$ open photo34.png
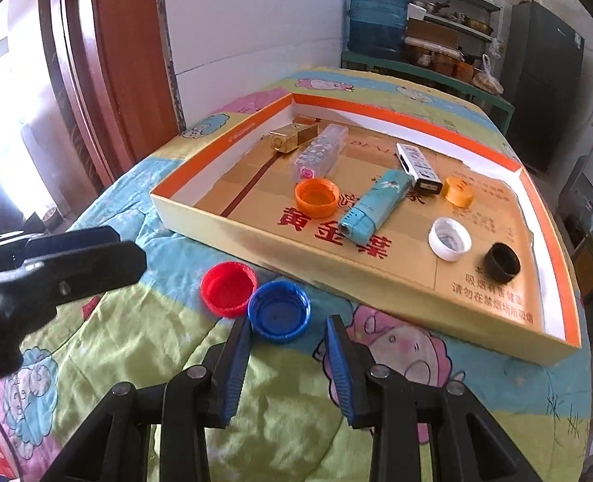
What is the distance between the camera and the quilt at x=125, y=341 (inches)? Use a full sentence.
The distance between the lens and the quilt at x=125, y=341 is 4.5 in.
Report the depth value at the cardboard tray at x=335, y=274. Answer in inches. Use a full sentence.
In camera coordinates, the cardboard tray at x=335, y=274 has a depth of 4.8 in.
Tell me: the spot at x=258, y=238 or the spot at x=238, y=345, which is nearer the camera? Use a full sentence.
When the spot at x=258, y=238 and the spot at x=238, y=345 are compared by distance to the camera, the closer is the spot at x=238, y=345.
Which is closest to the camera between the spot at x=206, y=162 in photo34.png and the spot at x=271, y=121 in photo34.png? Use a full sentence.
Of the spot at x=271, y=121 in photo34.png and the spot at x=206, y=162 in photo34.png, the one nearer the lens is the spot at x=206, y=162 in photo34.png.
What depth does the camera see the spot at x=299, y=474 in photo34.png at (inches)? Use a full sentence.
The distance from the camera to the spot at x=299, y=474 in photo34.png is 3.0 in.
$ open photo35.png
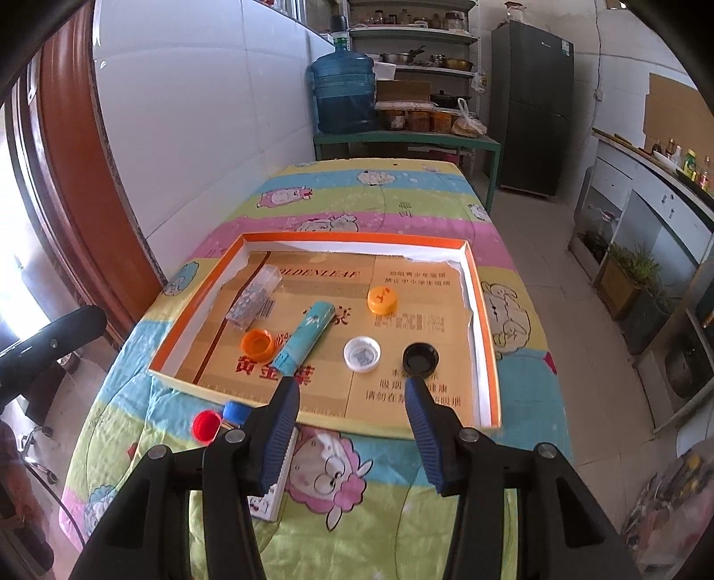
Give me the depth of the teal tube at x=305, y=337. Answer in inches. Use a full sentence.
By my estimate, the teal tube at x=305, y=337 is 9.5 in from the camera.
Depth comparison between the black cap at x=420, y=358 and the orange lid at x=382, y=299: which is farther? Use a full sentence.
Between the orange lid at x=382, y=299 and the black cap at x=420, y=358, the one that lies farther from the camera is the orange lid.
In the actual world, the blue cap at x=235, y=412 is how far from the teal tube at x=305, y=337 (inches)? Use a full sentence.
Measured point to point, the blue cap at x=235, y=412 and the teal tube at x=305, y=337 are 3.6 in apart.
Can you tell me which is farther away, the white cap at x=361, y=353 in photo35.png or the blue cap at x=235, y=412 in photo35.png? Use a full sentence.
Of the white cap at x=361, y=353 in photo35.png and the blue cap at x=235, y=412 in photo35.png, the camera is farther from the white cap.
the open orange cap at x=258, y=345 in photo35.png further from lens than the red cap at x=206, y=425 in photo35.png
Yes
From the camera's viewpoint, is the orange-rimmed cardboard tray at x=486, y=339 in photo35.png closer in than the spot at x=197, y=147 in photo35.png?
Yes
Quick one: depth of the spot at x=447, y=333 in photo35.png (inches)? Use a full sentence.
From where the picture was taken, the spot at x=447, y=333 in photo35.png is about 9.7 in away.
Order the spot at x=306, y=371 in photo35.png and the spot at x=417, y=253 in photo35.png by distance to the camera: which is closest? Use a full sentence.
For the spot at x=306, y=371 in photo35.png versus the spot at x=417, y=253 in photo35.png, closer to the camera is the spot at x=306, y=371 in photo35.png.
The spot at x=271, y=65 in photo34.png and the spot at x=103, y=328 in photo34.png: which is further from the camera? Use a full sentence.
Of the spot at x=271, y=65 in photo34.png and the spot at x=103, y=328 in photo34.png, the one sitting further away is the spot at x=271, y=65 in photo34.png.
